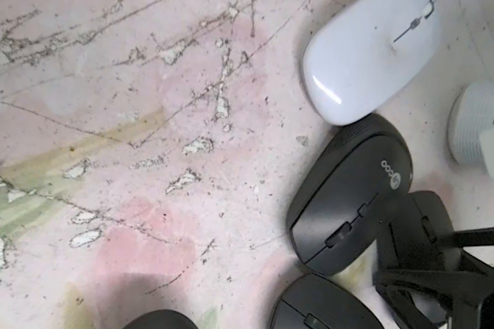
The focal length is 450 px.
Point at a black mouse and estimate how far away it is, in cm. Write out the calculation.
Location: (354, 187)
Opposite edges: (301, 261), (395, 129)
Size in pixels = √((395 − 301)² + (261 − 129)²) = 162 px
True size ≈ 9.0 cm
Distance from the camera = focal length × true size / size in pixels = 450 × 9.0 / 162 = 25.0 cm
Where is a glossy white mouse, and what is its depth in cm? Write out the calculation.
Location: (381, 38)
Opposite edges: (346, 8), (405, 84)
Size in pixels = √((405 − 346)² + (84 − 8)²) = 96 px
True size ≈ 5.6 cm
Distance from the camera = focal length × true size / size in pixels = 450 × 5.6 / 96 = 26.2 cm
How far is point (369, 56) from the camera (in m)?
0.253
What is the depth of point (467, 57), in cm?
32.7
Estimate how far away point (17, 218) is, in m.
0.203
